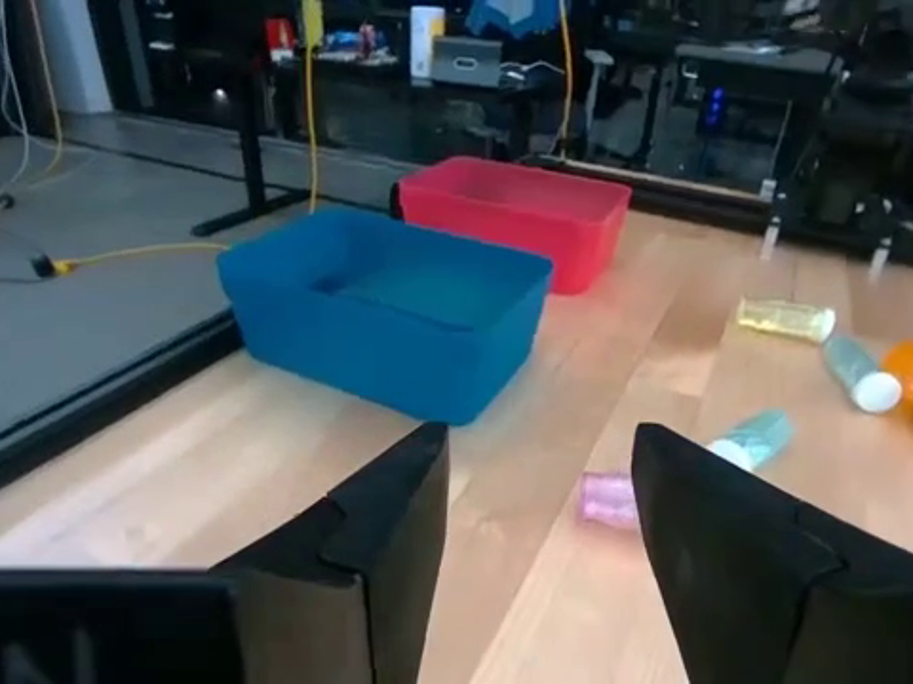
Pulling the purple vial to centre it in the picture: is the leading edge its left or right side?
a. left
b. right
a
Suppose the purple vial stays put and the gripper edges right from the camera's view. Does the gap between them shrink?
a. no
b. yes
b
